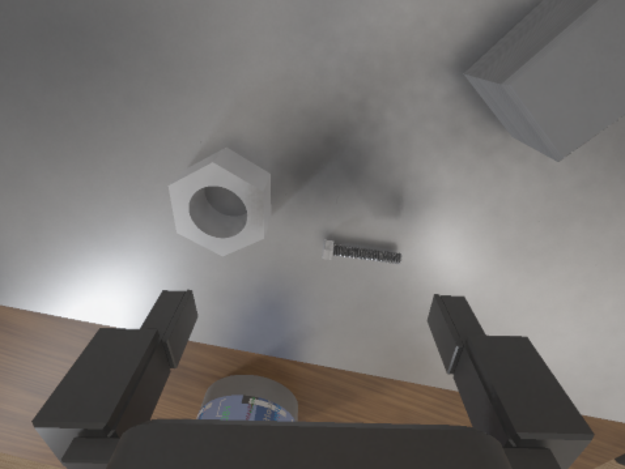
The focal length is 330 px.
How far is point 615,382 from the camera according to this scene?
21.5 cm

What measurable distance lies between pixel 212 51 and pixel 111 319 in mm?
168

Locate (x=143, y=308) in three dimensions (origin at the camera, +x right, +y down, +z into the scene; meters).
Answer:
(-0.101, 0.044, 0.197)

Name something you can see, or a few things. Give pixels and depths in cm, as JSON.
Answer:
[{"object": "cube", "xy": [566, 68], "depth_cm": 9.4}, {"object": "bolt", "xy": [358, 254], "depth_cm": 16.3}, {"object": "nut", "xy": [207, 217], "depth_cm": 15.2}]

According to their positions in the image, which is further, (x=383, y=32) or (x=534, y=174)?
(x=534, y=174)

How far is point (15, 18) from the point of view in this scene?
0.122 metres

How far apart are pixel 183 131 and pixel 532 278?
0.613 ft

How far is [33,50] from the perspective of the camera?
127mm

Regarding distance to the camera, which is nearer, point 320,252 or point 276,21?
point 276,21

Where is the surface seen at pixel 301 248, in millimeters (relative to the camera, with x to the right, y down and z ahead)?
(-6, 7, 171)

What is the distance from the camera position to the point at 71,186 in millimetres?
157

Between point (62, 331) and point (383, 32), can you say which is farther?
point (62, 331)

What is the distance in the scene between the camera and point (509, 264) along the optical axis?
0.171m

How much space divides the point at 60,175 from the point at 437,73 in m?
0.172

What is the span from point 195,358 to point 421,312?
148mm

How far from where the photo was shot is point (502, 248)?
0.545 feet

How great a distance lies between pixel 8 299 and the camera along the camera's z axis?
198mm

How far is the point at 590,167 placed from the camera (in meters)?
0.143
